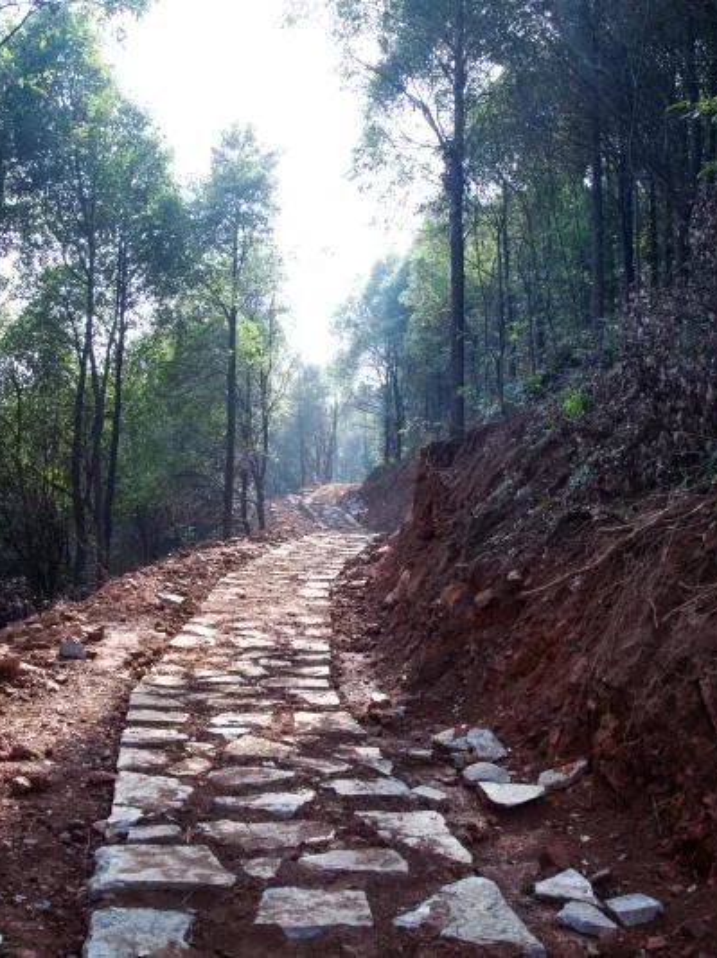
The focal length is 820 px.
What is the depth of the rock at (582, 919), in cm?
270.5
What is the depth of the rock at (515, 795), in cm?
374.4
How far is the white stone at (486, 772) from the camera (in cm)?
408.6
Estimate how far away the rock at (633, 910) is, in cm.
271.5
